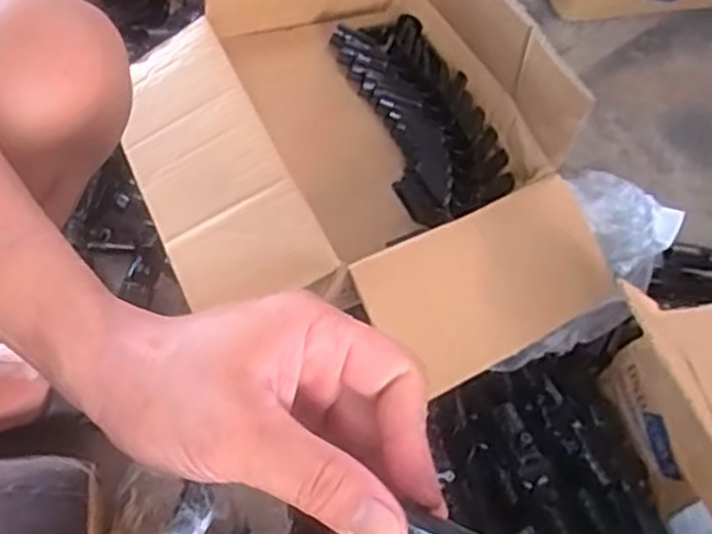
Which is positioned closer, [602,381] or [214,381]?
[214,381]

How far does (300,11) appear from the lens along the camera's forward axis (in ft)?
2.762

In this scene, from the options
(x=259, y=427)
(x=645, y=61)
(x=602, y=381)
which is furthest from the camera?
(x=645, y=61)

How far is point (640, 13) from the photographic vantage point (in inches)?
45.54

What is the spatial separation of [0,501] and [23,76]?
1.545 feet

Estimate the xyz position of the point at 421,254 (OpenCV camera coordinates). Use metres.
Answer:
(0.056, -0.012, 0.712)

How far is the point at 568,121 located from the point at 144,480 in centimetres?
51.7

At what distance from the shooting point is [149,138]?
712 millimetres

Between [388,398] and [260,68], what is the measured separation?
587 millimetres

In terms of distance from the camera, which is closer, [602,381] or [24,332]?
[24,332]

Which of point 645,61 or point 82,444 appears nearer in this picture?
point 82,444

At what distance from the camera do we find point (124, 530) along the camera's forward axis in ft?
2.158

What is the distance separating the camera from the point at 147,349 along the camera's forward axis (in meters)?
0.283

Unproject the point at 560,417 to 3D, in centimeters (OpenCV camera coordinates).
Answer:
(18.6, 13.9, 77.9)

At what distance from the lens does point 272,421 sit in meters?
0.273

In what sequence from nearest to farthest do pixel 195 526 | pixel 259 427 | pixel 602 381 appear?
1. pixel 259 427
2. pixel 195 526
3. pixel 602 381

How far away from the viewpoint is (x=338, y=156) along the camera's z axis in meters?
0.796

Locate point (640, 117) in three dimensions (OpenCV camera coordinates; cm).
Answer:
(37.0, -20.3, 107.9)

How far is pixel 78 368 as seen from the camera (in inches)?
11.18

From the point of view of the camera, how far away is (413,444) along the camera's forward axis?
0.290 m

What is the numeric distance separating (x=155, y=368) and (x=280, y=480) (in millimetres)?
60

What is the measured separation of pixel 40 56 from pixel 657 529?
2.237ft

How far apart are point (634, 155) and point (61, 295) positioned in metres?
0.911
